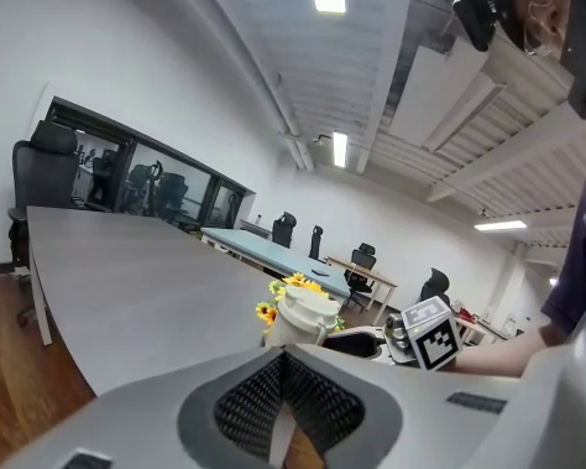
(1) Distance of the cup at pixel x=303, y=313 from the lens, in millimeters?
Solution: approximately 226 mm
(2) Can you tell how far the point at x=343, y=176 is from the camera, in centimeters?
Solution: approximately 426.2 cm
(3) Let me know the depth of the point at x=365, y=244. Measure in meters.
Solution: approximately 3.604 m
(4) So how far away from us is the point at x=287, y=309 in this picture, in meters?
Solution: approximately 0.232 m
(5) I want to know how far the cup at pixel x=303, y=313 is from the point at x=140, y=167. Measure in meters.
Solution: approximately 2.460 m
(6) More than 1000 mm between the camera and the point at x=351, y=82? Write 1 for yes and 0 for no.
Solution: 1
